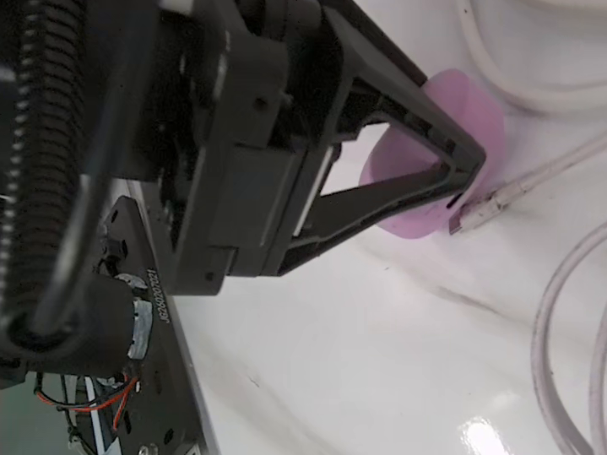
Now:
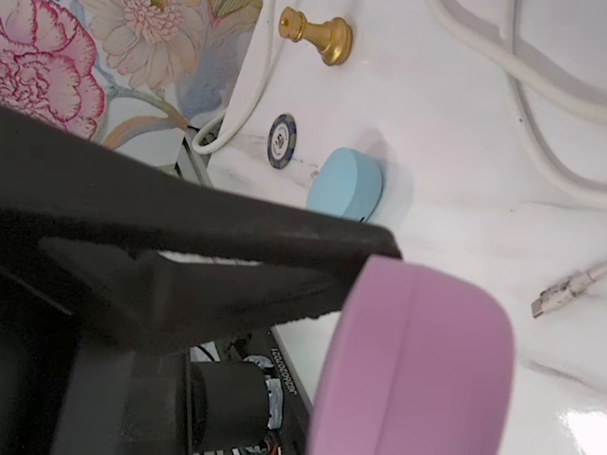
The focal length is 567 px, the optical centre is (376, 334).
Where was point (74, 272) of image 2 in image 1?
moved
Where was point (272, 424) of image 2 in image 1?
[133, 352]
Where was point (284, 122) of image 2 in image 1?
hidden
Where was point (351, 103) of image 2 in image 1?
out of view
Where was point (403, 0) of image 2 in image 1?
out of view
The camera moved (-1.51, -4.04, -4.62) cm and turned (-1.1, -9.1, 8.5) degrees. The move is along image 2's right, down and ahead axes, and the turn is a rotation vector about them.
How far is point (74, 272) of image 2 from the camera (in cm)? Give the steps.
Match in image 1: it moved, so can't triangulate
Estimated depth ≈ 10.6 cm
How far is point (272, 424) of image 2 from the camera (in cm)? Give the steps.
Match in image 1: (133, 352)
Lens distortion: small, but non-square pixels can throw off triangulation
Estimated depth ≈ 42.8 cm
